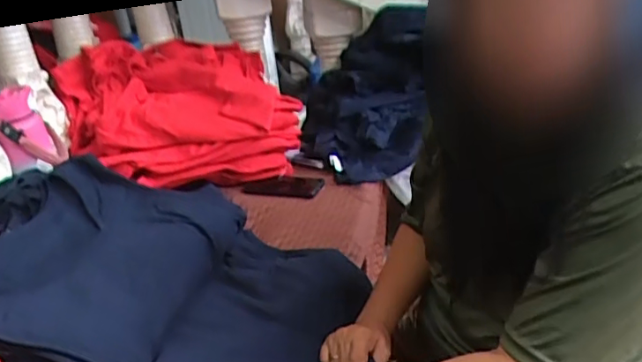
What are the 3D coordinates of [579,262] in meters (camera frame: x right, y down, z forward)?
(0.242, 0.076, 0.517)

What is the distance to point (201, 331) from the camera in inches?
28.71

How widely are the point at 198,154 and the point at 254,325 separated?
0.512 m

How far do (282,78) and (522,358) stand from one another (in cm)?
227.0

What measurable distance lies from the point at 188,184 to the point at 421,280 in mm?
577

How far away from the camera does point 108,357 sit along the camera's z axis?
1.968ft

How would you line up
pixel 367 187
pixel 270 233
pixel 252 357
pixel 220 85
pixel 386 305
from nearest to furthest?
pixel 252 357, pixel 386 305, pixel 270 233, pixel 367 187, pixel 220 85

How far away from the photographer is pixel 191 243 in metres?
0.879

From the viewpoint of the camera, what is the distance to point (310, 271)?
85.3 cm

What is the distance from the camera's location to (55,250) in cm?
75.2

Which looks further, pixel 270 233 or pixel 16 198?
pixel 270 233

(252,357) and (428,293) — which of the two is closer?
(252,357)

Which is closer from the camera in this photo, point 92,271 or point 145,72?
point 92,271

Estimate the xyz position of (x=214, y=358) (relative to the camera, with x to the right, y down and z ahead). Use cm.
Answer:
(-12.8, 21.3, 66.5)

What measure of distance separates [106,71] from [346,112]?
1.811 ft

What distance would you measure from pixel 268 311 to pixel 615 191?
462 mm

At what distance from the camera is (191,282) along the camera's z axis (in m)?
0.812

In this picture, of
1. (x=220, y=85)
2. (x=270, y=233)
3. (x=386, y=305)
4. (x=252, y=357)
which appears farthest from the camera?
(x=220, y=85)

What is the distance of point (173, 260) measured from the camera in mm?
809

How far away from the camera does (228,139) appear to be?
119.6cm

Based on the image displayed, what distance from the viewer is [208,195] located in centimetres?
96.3

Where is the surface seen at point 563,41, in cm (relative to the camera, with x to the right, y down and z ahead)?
(25.8, -14.8, 58.8)

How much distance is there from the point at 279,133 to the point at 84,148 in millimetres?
408
